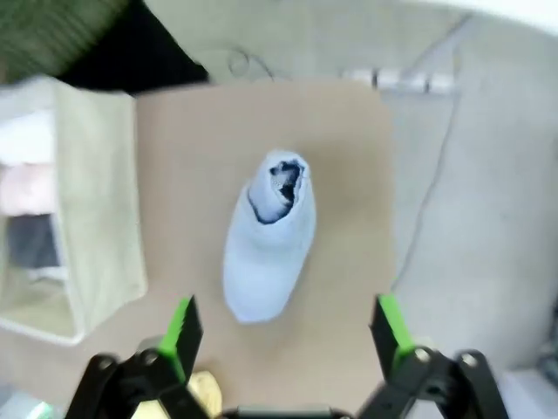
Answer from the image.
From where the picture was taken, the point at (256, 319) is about 36.6 centimeters away.
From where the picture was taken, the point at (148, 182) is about 38.0 centimeters away.
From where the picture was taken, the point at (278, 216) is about 18.6 centimeters away.
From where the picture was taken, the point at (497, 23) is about 104.8 centimeters away.
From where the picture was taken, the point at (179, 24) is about 119.1 centimeters away.
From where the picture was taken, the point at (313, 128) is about 35.3 centimeters away.
